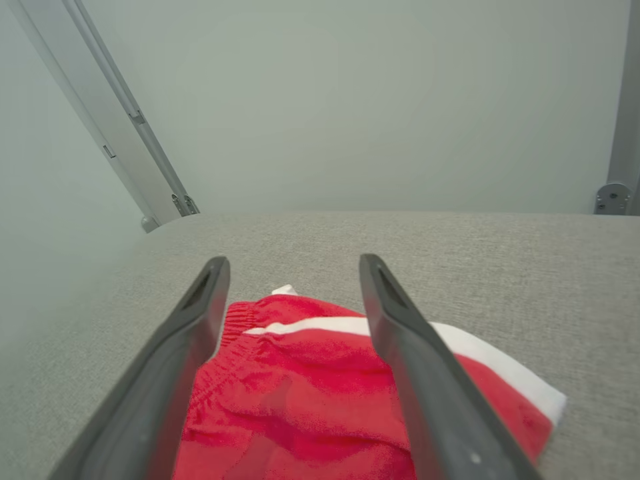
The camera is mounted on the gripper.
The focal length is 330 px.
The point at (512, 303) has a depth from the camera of 21 cm.
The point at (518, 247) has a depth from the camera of 26 cm.
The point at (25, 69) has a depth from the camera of 63 cm.
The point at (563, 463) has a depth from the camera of 14 cm.
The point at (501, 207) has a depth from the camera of 56 cm.
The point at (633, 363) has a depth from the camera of 16 cm.
